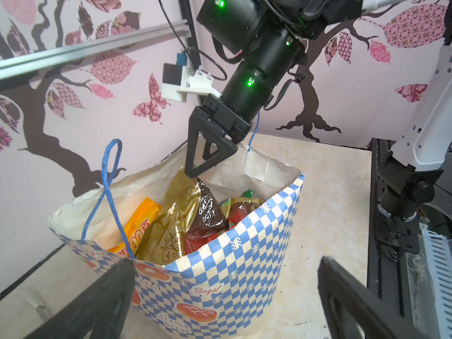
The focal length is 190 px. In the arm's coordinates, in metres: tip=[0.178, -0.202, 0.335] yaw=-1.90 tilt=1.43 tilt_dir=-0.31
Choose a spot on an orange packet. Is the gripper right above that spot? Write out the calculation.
Orange packet: at (148, 211)
Spot straight below the gripper: below the image
Gap right in the image ≈ -0.157 m
Gap up in the image ≈ 0.180 m
Image right, in the arm's axes = (cos(yaw), sin(yaw)) = (cos(-1.90), sin(-1.90)) = (-0.323, -0.946)
Image up, in the arm's axes = (-sin(yaw), cos(yaw)) = (0.946, -0.323)
Move = gap right · image right + gap up · image up = -0.157 · (-0.323, -0.946) + 0.180 · (0.946, -0.323) = (0.221, 0.090) m
Target = tip + move = (0.178, -0.202) + (0.221, 0.090) = (0.399, -0.112) m
Distance to move = √(0.221² + 0.090²) = 0.239 m
Lined up (within 0.02 m)? 0.239 ≥ 0.02, so no
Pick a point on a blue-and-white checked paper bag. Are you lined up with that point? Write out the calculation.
Blue-and-white checked paper bag: at (202, 295)
Spot straight below the gripper: below the image
Gap right in the image ≈ -0.043 m
Gap up in the image ≈ 0.040 m
Image right, in the arm's axes = (cos(yaw), sin(yaw)) = (cos(-1.90), sin(-1.90)) = (-0.323, -0.946)
Image up, in the arm's axes = (-sin(yaw), cos(yaw)) = (0.946, -0.323)
Move = gap right · image right + gap up · image up = -0.043 · (-0.323, -0.946) + 0.040 · (0.946, -0.323) = (0.052, 0.028) m
Target = tip + move = (0.178, -0.202) + (0.052, 0.028) = (0.230, -0.174) m
Distance to move = √(0.052² + 0.028²) = 0.059 m
Lined up (within 0.02 m)? 0.059 ≥ 0.02, so no
